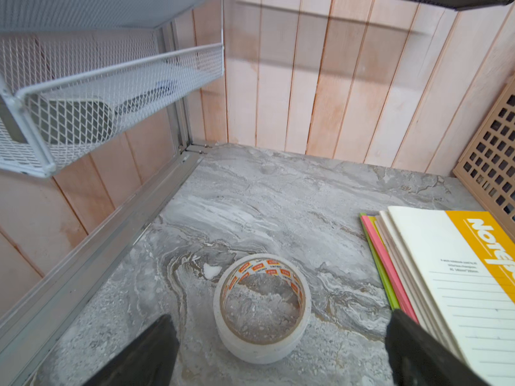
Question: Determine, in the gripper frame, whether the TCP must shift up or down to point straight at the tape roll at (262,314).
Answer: Move down.

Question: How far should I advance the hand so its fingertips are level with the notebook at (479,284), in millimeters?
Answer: Roughly 94mm ahead of the tips.

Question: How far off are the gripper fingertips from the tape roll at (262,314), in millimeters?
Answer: Approximately 136mm.

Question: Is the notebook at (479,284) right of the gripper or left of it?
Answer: That's right.

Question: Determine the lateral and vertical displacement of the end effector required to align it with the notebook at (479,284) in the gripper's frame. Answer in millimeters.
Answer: Move the gripper 198mm right and 82mm down.

